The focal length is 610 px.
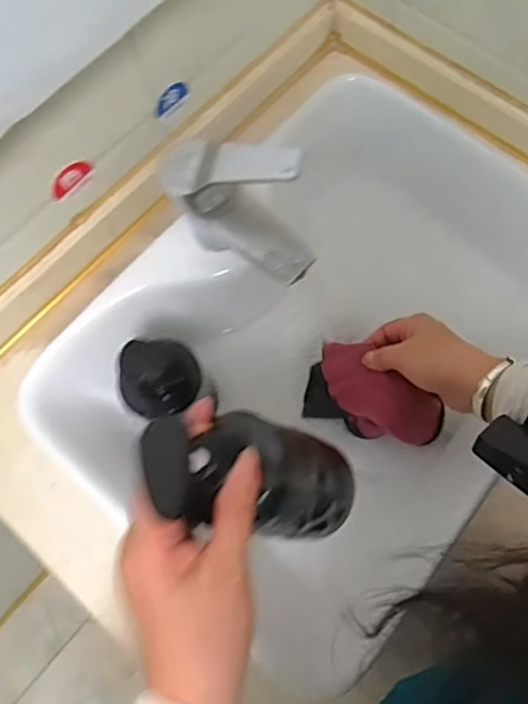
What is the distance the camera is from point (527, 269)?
578 millimetres

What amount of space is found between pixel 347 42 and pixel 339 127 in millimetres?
241

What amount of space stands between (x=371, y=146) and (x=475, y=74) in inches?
7.57

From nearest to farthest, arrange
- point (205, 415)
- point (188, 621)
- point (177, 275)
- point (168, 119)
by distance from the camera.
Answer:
1. point (188, 621)
2. point (205, 415)
3. point (177, 275)
4. point (168, 119)

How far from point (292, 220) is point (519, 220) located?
0.802 ft

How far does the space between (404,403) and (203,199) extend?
255mm

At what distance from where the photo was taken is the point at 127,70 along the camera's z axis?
22.58 inches

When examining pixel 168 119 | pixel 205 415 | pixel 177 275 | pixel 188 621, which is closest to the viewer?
pixel 188 621

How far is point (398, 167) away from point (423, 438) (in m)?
0.280

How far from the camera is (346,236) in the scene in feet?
2.180

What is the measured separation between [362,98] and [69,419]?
1.374ft

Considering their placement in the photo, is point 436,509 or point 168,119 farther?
point 168,119

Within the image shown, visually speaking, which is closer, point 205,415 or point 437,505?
point 205,415

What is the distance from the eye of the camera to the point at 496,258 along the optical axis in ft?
1.958

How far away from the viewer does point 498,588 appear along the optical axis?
0.394m

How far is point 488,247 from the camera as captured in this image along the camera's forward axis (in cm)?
60.0

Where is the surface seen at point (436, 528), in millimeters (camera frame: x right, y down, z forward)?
(166, 165, 592)

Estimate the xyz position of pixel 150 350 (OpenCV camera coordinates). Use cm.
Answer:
(-8.6, -0.4, 48.8)

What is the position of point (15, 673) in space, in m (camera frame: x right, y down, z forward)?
(-0.489, 0.634, 1.393)

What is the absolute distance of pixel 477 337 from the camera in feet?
1.992

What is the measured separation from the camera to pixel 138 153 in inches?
26.07

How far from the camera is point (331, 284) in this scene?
679 mm

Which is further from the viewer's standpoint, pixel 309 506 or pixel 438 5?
pixel 438 5
